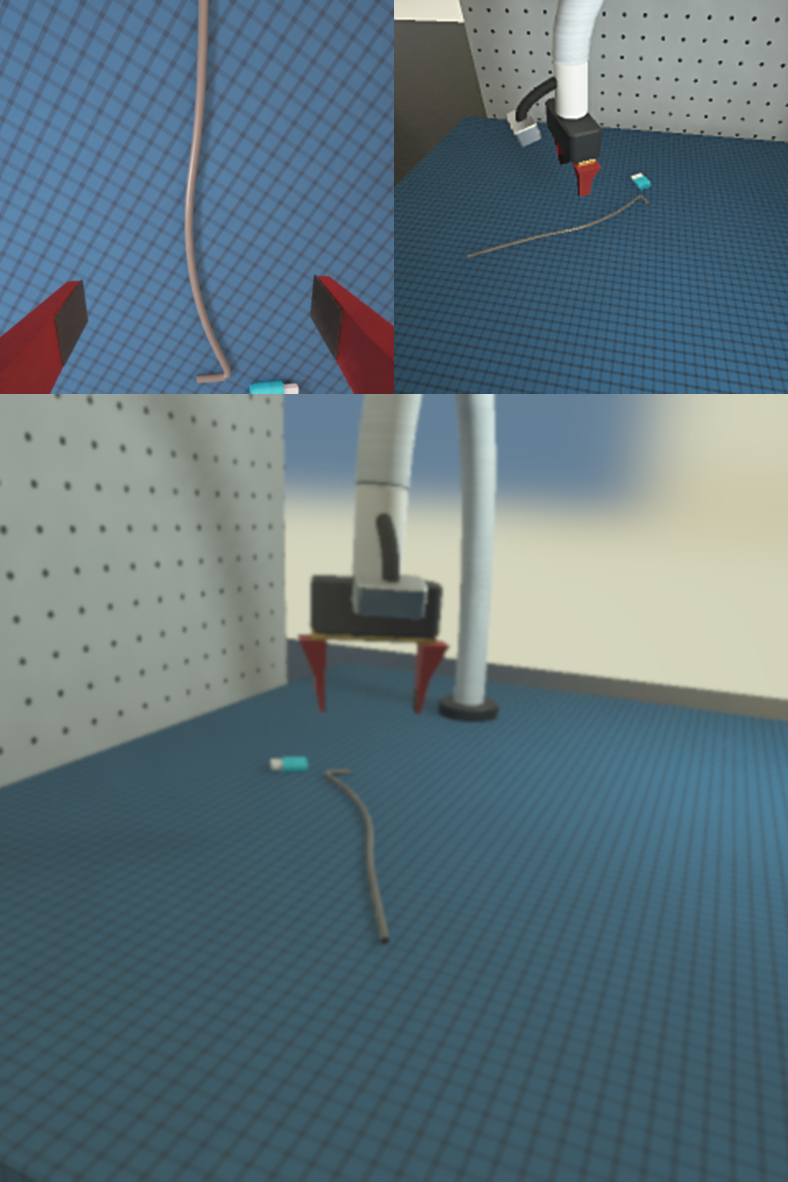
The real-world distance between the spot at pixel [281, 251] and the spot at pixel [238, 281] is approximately 4 centimeters.
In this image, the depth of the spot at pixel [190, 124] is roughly 20 centimeters.
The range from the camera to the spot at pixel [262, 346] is 25 centimeters.
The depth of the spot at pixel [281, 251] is 23 centimeters.
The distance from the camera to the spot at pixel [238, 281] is 23 centimeters.
